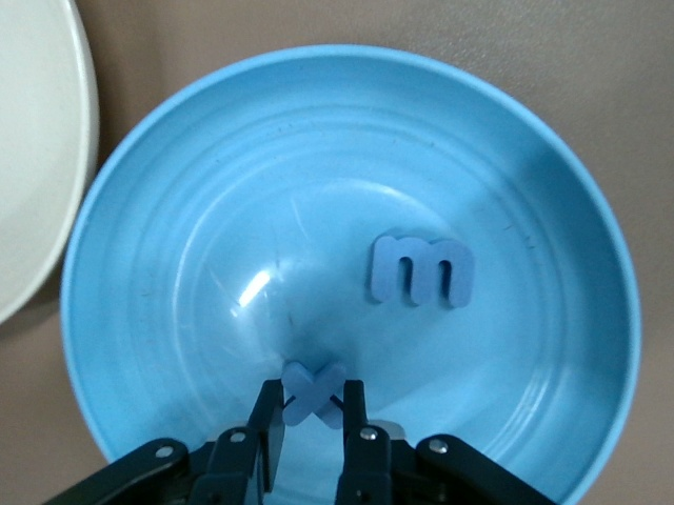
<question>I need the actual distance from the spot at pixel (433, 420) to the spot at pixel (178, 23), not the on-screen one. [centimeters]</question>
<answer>About 18 centimeters.</answer>
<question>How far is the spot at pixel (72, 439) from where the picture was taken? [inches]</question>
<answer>About 8 inches.</answer>
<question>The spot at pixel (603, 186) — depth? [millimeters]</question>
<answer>About 147 millimeters.</answer>
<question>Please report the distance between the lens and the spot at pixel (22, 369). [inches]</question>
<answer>About 7 inches.</answer>
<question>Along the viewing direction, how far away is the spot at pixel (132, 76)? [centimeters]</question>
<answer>About 16 centimeters.</answer>
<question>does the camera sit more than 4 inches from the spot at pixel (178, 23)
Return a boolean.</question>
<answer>True</answer>
